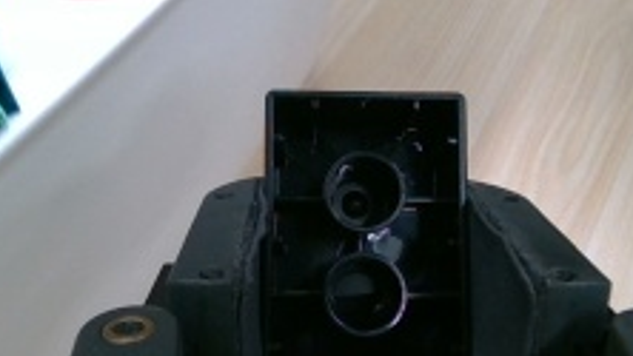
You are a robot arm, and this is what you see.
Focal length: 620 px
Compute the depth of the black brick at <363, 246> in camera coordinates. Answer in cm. About 9.0 cm.
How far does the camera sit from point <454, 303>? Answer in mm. I'd say 89 mm.
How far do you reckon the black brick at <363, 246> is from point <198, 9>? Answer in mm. Just about 64 mm.
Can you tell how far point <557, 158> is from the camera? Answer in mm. The depth is 303 mm.
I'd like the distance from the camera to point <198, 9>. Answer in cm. It's about 12.5 cm away.
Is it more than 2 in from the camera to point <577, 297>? Yes
